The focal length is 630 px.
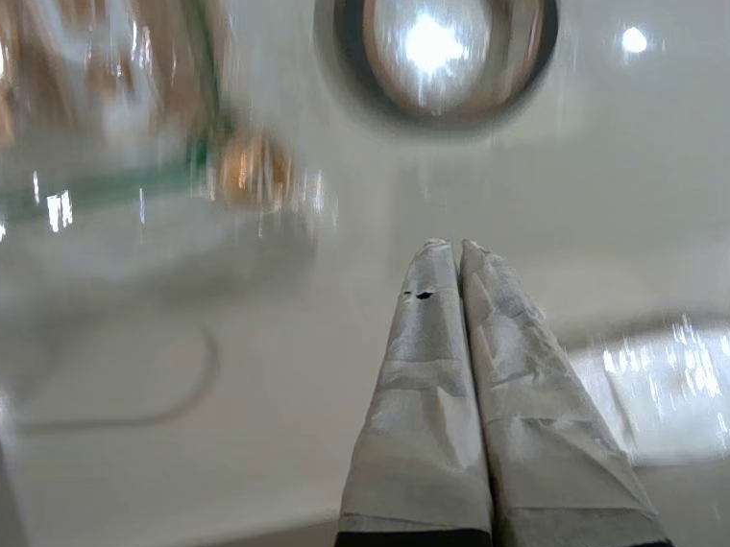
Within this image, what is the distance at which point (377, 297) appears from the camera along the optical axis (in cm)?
45.6

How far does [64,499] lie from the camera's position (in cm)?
44.8

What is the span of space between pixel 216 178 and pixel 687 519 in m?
0.434

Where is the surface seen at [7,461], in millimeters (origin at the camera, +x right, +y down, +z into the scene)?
(-241, 127, 434)

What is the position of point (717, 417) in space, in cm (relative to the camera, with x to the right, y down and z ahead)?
(29.2, 12.0, 49.8)

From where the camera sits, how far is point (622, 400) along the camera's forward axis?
47.6 centimetres

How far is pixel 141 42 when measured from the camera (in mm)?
166

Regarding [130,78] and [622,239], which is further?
[622,239]

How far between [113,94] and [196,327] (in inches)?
11.21

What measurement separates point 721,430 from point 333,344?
33.4 cm

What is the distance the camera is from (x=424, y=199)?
446 millimetres

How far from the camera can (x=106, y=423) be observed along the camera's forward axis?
1.448 feet

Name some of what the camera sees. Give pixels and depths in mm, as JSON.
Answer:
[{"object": "black tape roll", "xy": [392, 82], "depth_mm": 195}, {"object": "brown-and-green packet", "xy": [27, 82], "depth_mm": 164}]

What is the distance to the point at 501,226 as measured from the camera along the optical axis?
461 millimetres

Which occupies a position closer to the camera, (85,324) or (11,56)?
(11,56)

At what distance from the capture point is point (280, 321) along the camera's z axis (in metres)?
0.447
